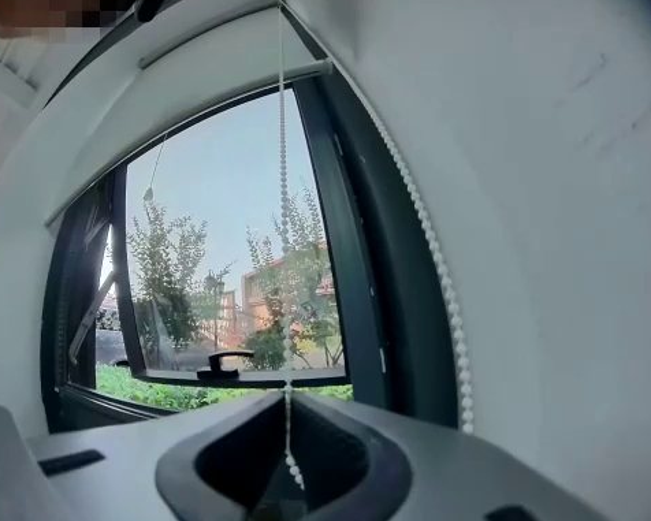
Prompt: From this vantage point, how far off is the surface at column 339, row 112, in centimetres? Format: JSON
Response: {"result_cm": 26}

Prompt: Looking at this photo, what's the depth of the surface at column 386, row 168, in centimetres? Format: JSON
Response: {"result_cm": 21}

Prompt: Ranking the surface at column 138, row 364 and the surface at column 369, row 265 by distance from the camera, which comes out farther? Format: JSON
Response: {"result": "surface at column 138, row 364"}

